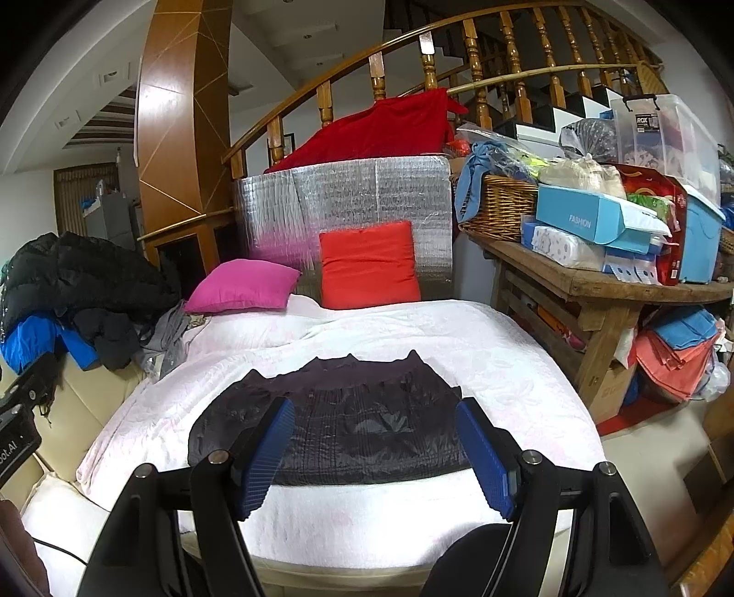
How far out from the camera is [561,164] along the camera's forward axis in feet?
1.85

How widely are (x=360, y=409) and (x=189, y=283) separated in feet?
3.44

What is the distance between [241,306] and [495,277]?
3.801 ft

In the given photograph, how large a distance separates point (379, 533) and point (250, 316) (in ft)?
2.60

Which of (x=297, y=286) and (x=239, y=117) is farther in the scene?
(x=239, y=117)

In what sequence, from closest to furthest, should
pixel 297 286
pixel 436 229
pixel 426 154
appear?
pixel 426 154 → pixel 436 229 → pixel 297 286

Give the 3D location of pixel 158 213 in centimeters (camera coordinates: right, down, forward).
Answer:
(-98.3, -50.7, 95.6)

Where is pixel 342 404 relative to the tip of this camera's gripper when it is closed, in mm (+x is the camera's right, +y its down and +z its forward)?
(-55, 113, 377)

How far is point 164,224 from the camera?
0.98m

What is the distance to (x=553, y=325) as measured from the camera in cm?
103.8

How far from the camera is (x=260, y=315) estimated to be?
2.992ft

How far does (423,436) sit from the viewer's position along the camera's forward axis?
0.43 m

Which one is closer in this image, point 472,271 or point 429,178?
point 429,178

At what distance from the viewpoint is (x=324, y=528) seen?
1.148 ft

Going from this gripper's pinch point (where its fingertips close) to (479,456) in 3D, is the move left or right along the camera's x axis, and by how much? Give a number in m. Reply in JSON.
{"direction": "right", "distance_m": 0.036}

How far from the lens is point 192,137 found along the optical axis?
32.38 inches

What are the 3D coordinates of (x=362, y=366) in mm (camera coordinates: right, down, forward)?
(-21, 101, 655)

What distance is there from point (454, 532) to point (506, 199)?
87.3 cm

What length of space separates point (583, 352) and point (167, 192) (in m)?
1.79

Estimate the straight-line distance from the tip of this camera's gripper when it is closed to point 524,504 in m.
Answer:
0.09

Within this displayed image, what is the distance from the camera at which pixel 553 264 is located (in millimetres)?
571

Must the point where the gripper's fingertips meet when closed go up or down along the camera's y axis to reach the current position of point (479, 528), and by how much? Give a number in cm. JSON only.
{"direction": "down", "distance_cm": 25.1}

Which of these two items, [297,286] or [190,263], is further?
[297,286]

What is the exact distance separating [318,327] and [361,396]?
45.7 centimetres

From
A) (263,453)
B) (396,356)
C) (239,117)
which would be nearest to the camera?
(263,453)

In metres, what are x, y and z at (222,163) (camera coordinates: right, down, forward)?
(-0.739, -0.792, 1.092)

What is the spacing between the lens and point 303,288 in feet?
4.46
